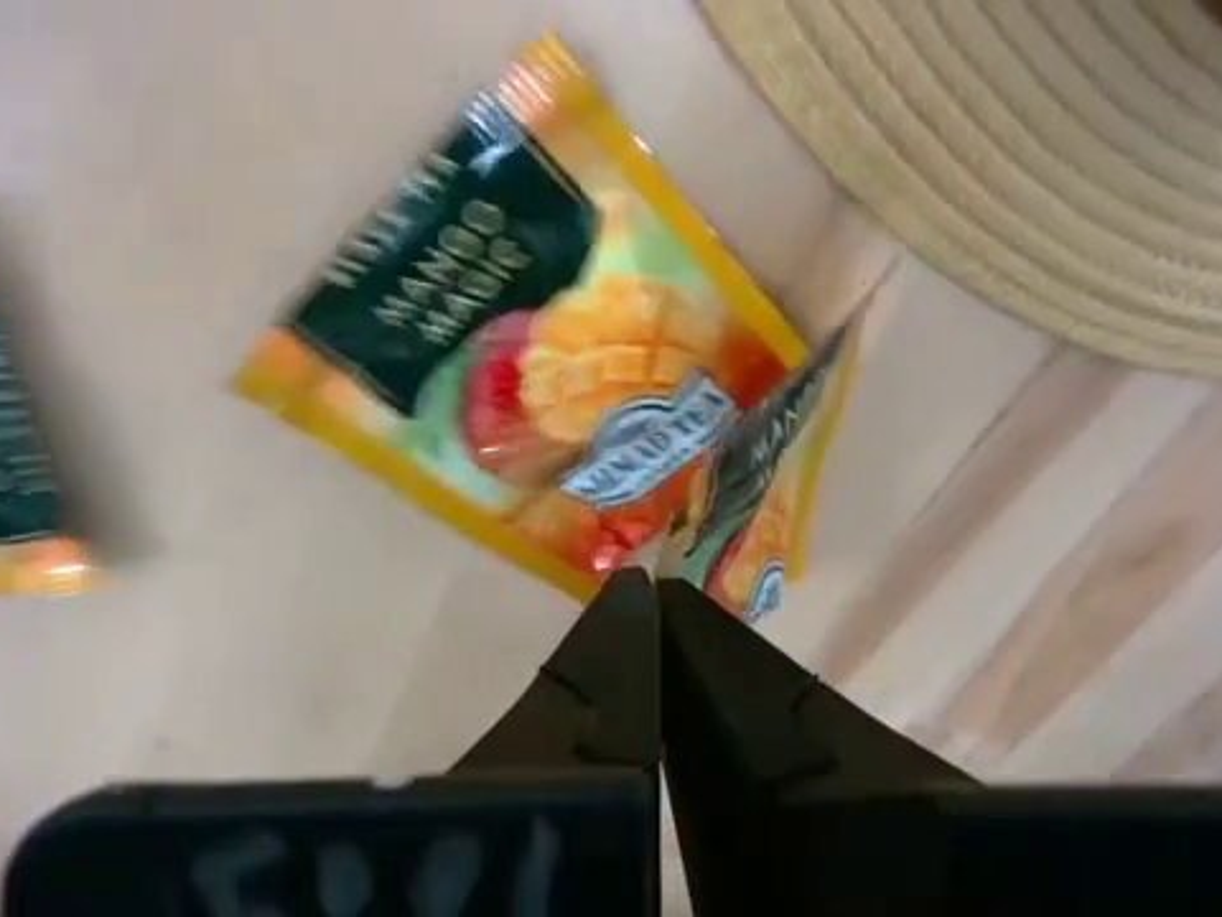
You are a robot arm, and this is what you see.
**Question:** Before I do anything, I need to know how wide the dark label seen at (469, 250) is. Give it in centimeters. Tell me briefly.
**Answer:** Best guess: 2.3 centimeters.

